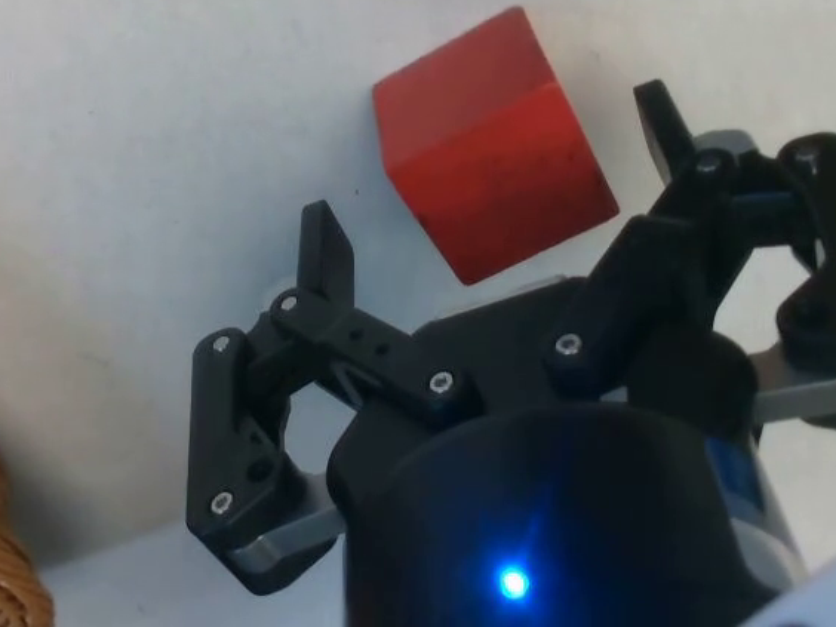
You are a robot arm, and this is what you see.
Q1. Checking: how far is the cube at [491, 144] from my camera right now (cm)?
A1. approx. 23.2 centimetres

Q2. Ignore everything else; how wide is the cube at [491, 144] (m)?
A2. approx. 0.048 metres

